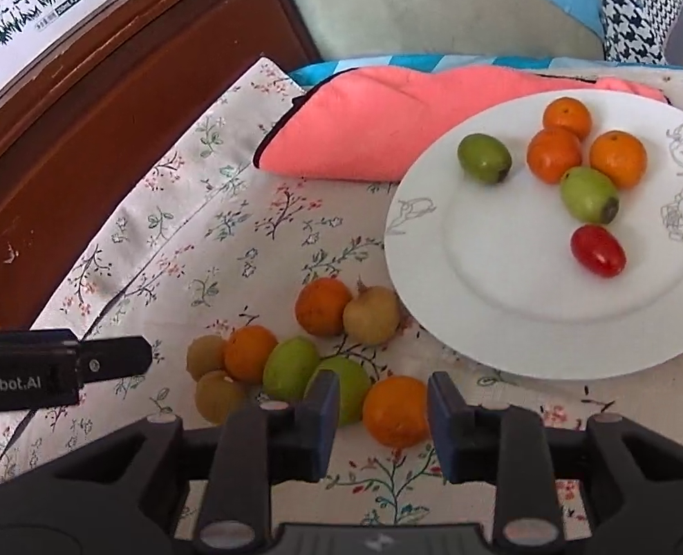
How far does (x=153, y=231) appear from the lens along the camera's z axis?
42.2 cm

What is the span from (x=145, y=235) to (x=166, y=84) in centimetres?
14.1

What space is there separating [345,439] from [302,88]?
38.2 cm

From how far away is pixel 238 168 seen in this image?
1.464 feet

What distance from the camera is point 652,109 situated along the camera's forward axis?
262 mm

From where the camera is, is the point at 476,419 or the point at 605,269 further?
the point at 605,269

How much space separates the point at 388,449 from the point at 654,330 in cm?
12.8

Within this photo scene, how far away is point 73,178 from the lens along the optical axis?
39.3cm

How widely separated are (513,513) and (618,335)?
6.51 inches

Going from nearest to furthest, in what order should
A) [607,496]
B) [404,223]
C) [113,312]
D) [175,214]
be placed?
[607,496]
[404,223]
[113,312]
[175,214]

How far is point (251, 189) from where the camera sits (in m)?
0.415

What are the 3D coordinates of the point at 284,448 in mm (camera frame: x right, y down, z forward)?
(-11, 32, 94)

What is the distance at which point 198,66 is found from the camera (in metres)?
0.450

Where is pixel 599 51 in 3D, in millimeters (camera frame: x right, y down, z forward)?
(222, -197, 377)

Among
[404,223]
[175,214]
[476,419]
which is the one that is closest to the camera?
[476,419]

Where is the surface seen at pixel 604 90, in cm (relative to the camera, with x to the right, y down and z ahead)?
(17.2, -12.3, 29.1)

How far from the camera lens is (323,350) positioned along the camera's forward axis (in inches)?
10.74

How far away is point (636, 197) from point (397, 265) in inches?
5.36

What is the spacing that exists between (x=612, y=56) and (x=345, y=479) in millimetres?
447

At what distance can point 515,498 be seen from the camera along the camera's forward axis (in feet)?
0.214

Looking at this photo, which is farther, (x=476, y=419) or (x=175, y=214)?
(x=175, y=214)

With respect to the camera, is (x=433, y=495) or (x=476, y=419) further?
(x=433, y=495)

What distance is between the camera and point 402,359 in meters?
0.248
